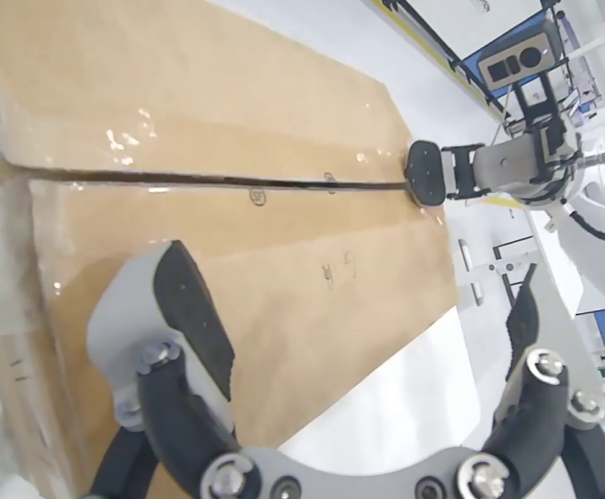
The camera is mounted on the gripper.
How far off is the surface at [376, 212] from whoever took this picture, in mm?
Around 259mm
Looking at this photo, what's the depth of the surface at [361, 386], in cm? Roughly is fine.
Around 44cm
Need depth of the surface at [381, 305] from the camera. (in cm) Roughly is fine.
Around 24cm
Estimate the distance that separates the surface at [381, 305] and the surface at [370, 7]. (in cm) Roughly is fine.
Around 262cm
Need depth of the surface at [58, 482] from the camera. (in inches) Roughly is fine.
Around 5in
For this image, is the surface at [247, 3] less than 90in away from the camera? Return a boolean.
True
